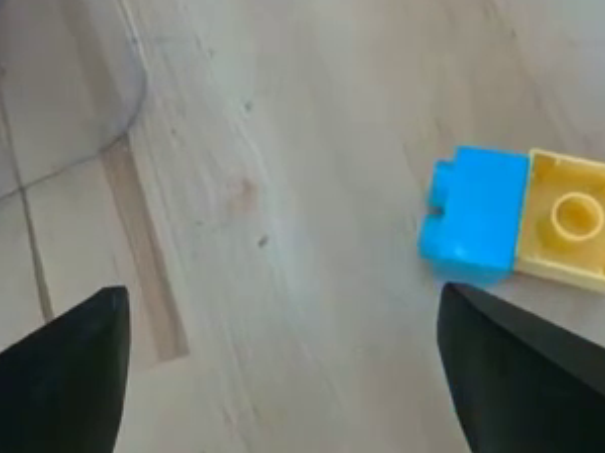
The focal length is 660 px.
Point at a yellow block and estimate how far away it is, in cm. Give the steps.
Position in the image: (583, 197)
Opposite edges: (569, 284), (592, 163)
Apparent span = √((592 - 569)² + (284 - 163)²) = 123 px
True span ≈ 3.4 cm
Depth = focal length · true span / apparent span = 660 · 3.4 / 123 = 18.2 cm
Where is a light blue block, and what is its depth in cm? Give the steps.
Position in the image: (480, 178)
Opposite edges: (432, 208), (518, 222)
Apparent span = √((518 - 432)² + (222 - 208)²) = 87 px
True span ≈ 2.2 cm
Depth = focal length · true span / apparent span = 660 · 2.2 / 87 = 16.7 cm
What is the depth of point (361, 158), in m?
0.216
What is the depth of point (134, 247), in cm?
22.7
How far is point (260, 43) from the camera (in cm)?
23.6
